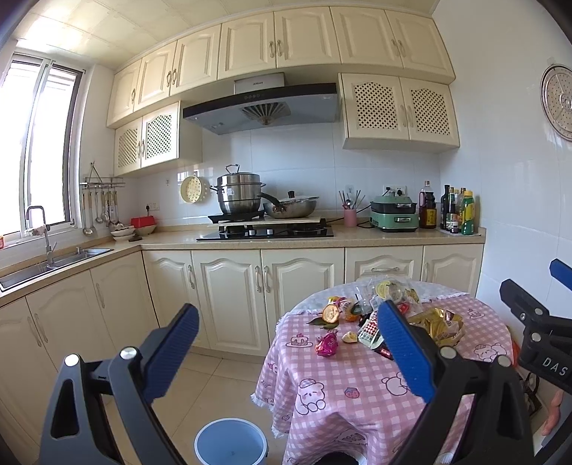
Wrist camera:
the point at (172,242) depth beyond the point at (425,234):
20.2 cm
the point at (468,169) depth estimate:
101.9 cm
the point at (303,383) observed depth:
32.1 cm
